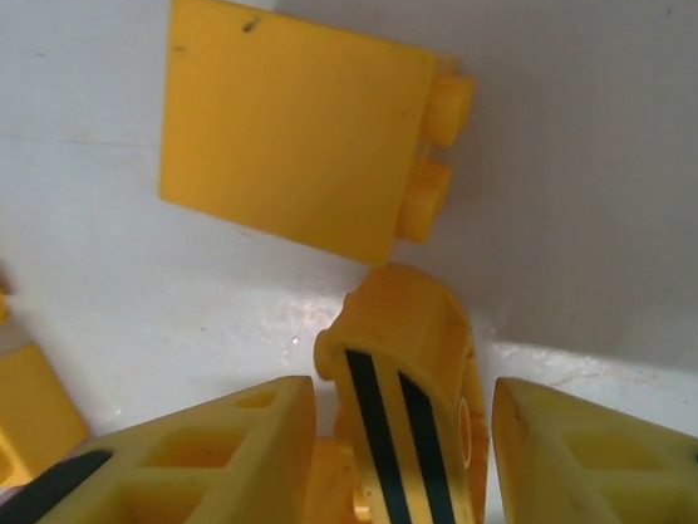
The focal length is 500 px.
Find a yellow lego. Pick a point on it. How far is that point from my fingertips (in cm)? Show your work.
Where the fingertips would meet: pixel (406, 401), depth: about 9.4 cm
Yellow lego: pixel (303, 125), depth: about 6.9 cm
Forward = object depth - fingertip depth = 6.9 - 9.4 = -2.5 cm
Right of the fingertips: about -1.5 cm
Down from the fingertips: about -4.8 cm
Distance = sqrt(forward^2 + right^2 + down^2) = sqrt((-2.5)^2 + (-1.5)^2 + (-4.8)^2) = 5.6 cm
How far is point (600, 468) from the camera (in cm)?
7.3
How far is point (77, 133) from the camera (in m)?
0.12
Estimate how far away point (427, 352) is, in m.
0.08
